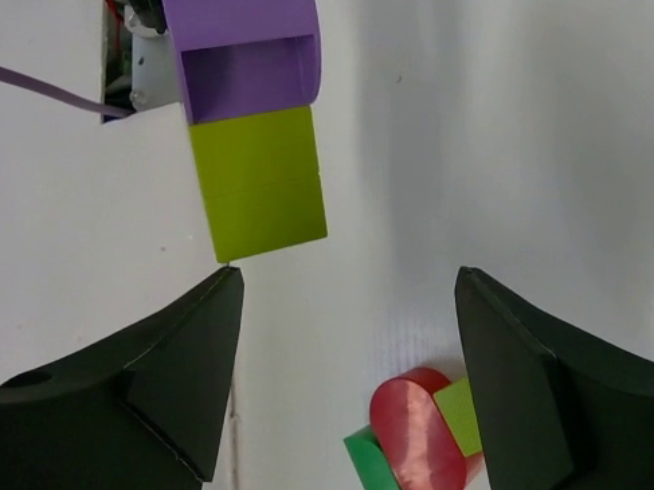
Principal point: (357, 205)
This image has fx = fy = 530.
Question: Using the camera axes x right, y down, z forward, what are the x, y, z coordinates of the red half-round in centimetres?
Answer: (3.6, 12.8, 25.4)

